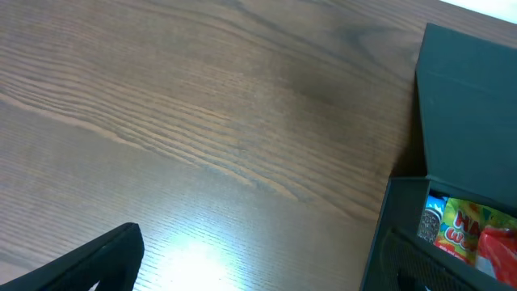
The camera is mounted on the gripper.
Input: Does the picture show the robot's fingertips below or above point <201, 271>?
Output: Above.
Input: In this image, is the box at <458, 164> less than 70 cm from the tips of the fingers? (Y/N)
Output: Y.
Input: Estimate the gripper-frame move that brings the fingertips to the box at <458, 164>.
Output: 23.0 cm right; 8.0 cm down; 19.1 cm forward.
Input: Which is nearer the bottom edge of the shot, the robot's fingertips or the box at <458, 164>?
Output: The robot's fingertips.
